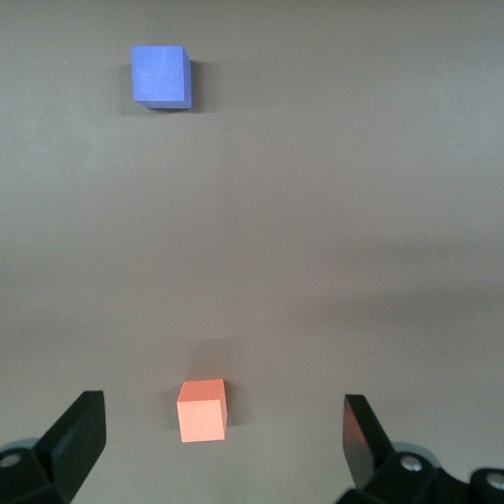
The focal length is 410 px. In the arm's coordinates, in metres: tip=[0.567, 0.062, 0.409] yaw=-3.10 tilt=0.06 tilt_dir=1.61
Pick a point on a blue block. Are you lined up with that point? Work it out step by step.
Blue block: at (160, 67)
Going straight down, the gripper lands at: (244, 243)
Gap right in the picture ≈ -0.093 m
Gap up in the picture ≈ 0.216 m
Picture right, in the arm's axes = (cos(yaw), sin(yaw)) = (cos(-3.10), sin(-3.10)) = (-0.999, -0.042)
Picture up, in the arm's axes = (-sin(yaw), cos(yaw)) = (0.042, -0.999)
Move = gap right * picture right + gap up * picture up = -0.093 * (-0.999, -0.042) + 0.216 * (0.042, -0.999) = (0.102, -0.212) m
New position = tip + move = (0.567, 0.062) + (0.102, -0.212) = (0.669, -0.150) m
Length of the move = sqrt(0.102^2 + (-0.212)^2) = 0.235 m
Lined up (within 0.02 m)? 0.235 >= 0.02, so no
